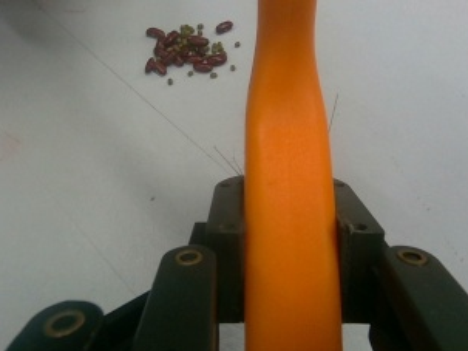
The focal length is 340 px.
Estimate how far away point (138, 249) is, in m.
0.202
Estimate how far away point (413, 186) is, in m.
0.222
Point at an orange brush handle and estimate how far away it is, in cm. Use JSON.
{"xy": [292, 263], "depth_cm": 7.7}
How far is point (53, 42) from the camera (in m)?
0.279
